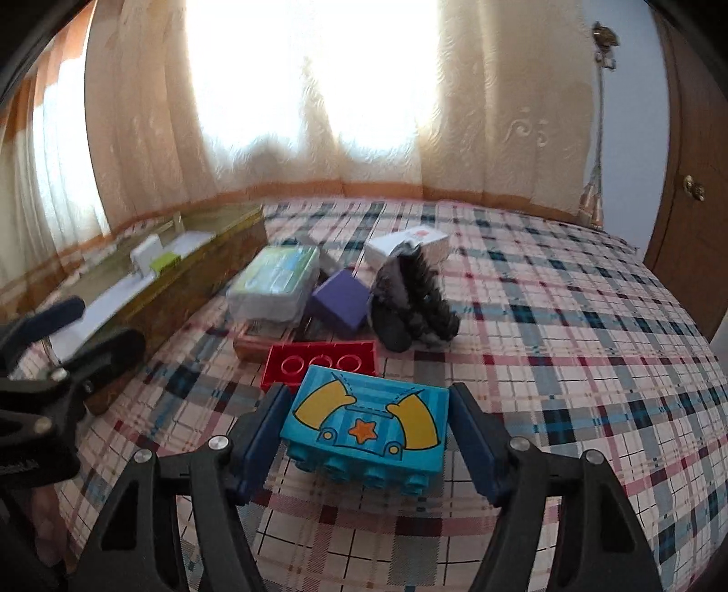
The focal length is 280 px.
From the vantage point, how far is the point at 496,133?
1.165 ft

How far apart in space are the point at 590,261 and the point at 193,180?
0.742 metres

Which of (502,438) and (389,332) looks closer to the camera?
(502,438)

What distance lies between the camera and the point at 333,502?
10.9 centimetres

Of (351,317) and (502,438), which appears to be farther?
(351,317)

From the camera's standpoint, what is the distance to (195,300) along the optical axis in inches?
8.88

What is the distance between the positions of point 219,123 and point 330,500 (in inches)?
23.25

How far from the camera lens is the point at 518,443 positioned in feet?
0.229

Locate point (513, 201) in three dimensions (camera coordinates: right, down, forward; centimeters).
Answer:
(26.5, -20.5, 42.9)

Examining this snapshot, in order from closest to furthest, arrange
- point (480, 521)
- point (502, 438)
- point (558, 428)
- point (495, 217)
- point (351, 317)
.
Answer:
1. point (502, 438)
2. point (480, 521)
3. point (558, 428)
4. point (351, 317)
5. point (495, 217)

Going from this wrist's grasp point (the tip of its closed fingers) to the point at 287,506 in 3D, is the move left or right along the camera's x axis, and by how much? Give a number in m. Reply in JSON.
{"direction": "left", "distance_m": 0.039}

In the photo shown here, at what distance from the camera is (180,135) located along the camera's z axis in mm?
389

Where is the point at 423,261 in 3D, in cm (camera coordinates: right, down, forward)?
(3.3, -3.1, 16.1)

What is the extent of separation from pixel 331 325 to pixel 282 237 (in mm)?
212

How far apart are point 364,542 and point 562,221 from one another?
1.900 feet

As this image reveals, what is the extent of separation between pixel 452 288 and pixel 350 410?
0.559 ft

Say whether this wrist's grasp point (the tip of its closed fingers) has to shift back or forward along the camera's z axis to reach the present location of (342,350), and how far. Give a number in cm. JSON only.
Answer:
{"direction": "forward", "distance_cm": 3.0}

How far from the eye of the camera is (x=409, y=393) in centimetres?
11.2

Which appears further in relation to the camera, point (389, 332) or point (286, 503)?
point (389, 332)

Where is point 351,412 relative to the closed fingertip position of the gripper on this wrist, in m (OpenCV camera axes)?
(-0.007, 0.003, -0.023)

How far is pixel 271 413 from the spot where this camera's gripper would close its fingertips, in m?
0.053

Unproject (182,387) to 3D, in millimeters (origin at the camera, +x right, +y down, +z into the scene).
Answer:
(-130, 51, 160)

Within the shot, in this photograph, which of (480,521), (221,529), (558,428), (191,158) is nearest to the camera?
(221,529)

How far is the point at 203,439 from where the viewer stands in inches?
5.20

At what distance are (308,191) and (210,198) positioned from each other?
228 millimetres

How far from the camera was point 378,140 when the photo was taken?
1.316ft

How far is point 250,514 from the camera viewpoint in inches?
3.96
